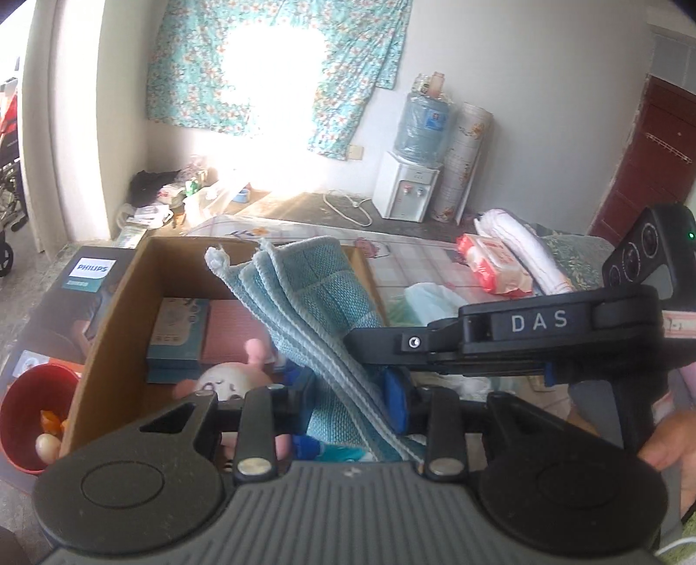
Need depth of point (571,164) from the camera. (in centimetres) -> That's 199.8 centimetres.
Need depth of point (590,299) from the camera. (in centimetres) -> That's 8.8 centimetres.
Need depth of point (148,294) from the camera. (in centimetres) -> That's 35.8 centimetres.
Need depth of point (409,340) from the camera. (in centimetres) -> That's 13.3 centimetres.
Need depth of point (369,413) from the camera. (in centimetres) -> That's 13.5 centimetres.
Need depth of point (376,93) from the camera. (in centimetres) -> That's 158.2 centimetres.
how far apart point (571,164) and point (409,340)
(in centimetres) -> Somewhere around 275.9 centimetres.
